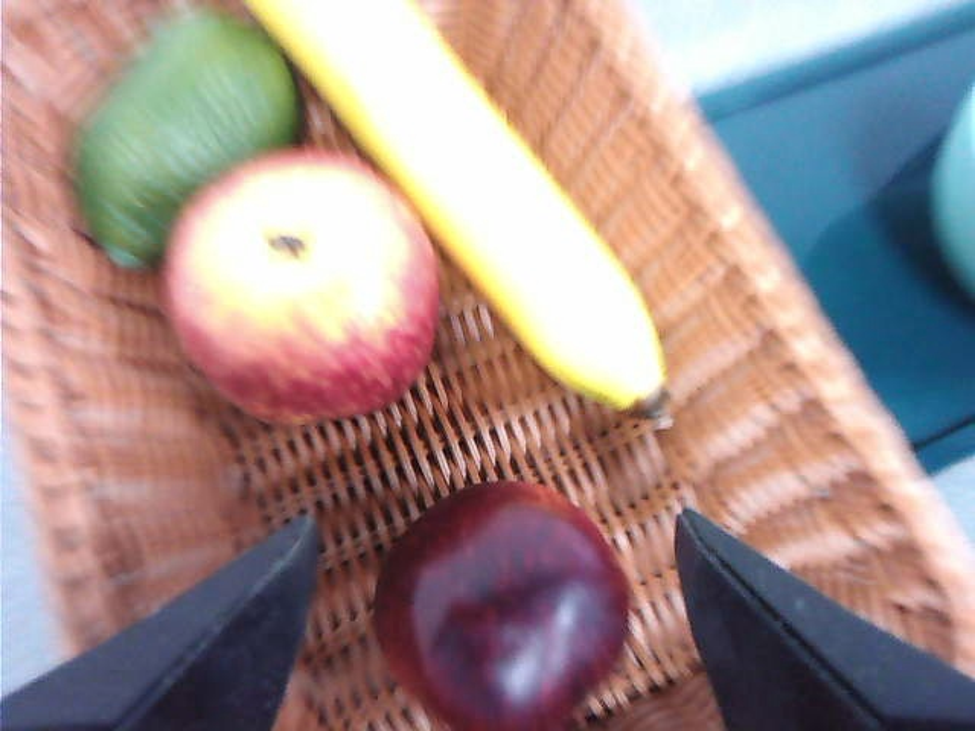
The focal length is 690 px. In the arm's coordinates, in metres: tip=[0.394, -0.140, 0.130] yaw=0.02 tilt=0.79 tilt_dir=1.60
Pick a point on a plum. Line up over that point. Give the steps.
Plum: pixel (503, 600)
Spot straight below the gripper: (504, 561)
Offset right in the picture ≈ 0.000 m
Offset up in the picture ≈ -0.008 m
Picture right, in the arm's axes = (cos(yaw), sin(yaw)) = (cos(0.02), sin(0.02)) = (1.000, 0.020)
Picture up, in the arm's axes = (-sin(yaw), cos(yaw)) = (-0.020, 1.000)
Move = offset right · picture right + offset up · picture up = 0.000 · (1.000, 0.020) + (-0.008) · (-0.020, 1.000) = (0.000, -0.008) m
Goal = tip + move = (0.394, -0.140) + (0.000, -0.008) = (0.394, -0.148) m
Length of the move = √(0.000² + (-0.008)²) = 0.008 m
Lined up to begin with (within 0.02 m)? 0.008 < 0.02, so yes
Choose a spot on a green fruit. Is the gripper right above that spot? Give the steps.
Green fruit: pixel (186, 127)
Spot straight below the gripper: (504, 561)
Offset right in the picture ≈ -0.090 m
Offset up in the picture ≈ 0.120 m
Picture right, in the arm's axes = (cos(yaw), sin(yaw)) = (cos(0.02), sin(0.02)) = (1.000, 0.020)
Picture up, in the arm's axes = (-sin(yaw), cos(yaw)) = (-0.020, 1.000)
Move = offset right · picture right + offset up · picture up = -0.090 · (1.000, 0.020) + 0.120 · (-0.020, 1.000) = (-0.092, 0.118) m
Goal = tip + move = (0.394, -0.140) + (-0.092, 0.118) = (0.302, -0.022) m
Length of the move = √((-0.092)² + 0.118²) = 0.150 m
Lined up (within 0.02 m)? 0.150 ≥ 0.02, so no
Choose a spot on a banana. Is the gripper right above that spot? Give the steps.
Banana: pixel (465, 189)
Spot straight below the gripper: (504, 561)
Offset right in the picture ≈ -0.011 m
Offset up in the picture ≈ 0.108 m
Picture right, in the arm's axes = (cos(yaw), sin(yaw)) = (cos(0.02), sin(0.02)) = (1.000, 0.020)
Picture up, in the arm's axes = (-sin(yaw), cos(yaw)) = (-0.020, 1.000)
Move = offset right · picture right + offset up · picture up = -0.011 · (1.000, 0.020) + 0.108 · (-0.020, 1.000) = (-0.013, 0.108) m
Goal = tip + move = (0.394, -0.140) + (-0.013, 0.108) = (0.381, -0.032) m
Length of the move = √((-0.013)² + 0.108²) = 0.109 m
Lined up (within 0.02 m)? 0.109 ≥ 0.02, so no
